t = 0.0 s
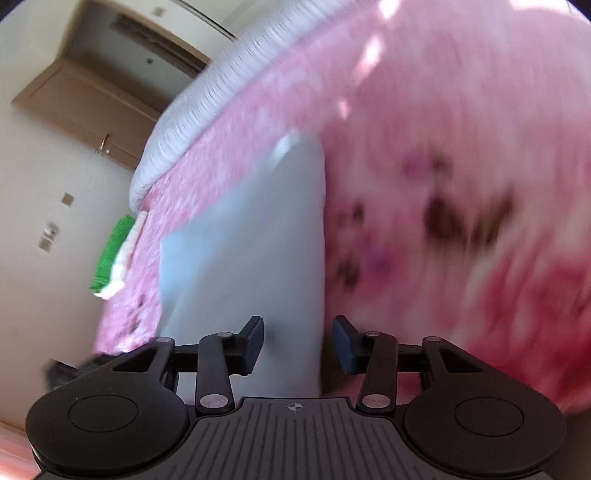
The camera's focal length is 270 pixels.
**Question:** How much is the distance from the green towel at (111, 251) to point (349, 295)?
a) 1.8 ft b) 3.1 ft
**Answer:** b)

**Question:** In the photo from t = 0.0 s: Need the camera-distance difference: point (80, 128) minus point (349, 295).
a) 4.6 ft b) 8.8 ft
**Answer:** a)

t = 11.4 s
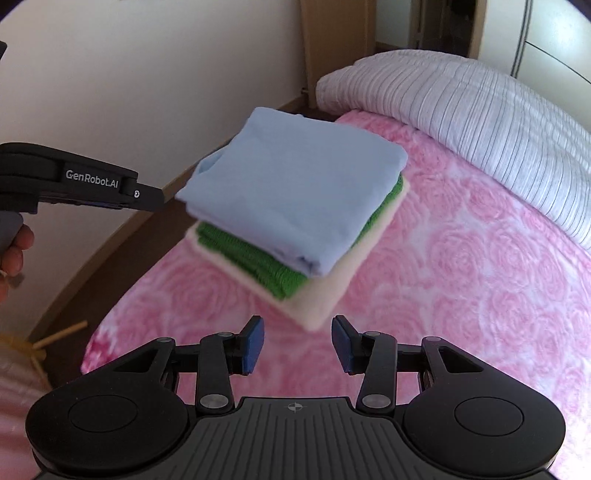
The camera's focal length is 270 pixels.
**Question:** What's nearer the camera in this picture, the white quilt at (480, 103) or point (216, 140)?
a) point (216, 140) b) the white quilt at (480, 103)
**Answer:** b)

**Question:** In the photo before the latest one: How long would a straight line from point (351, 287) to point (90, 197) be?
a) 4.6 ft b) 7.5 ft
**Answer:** b)

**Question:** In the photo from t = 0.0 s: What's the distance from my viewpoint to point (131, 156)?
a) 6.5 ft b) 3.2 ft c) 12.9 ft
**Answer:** a)

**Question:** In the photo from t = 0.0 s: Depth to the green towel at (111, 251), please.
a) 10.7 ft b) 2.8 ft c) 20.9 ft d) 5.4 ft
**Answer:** b)

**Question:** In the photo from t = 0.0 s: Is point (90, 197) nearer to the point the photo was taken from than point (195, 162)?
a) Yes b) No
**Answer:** b)

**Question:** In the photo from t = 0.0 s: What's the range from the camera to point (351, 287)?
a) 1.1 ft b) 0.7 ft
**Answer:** b)

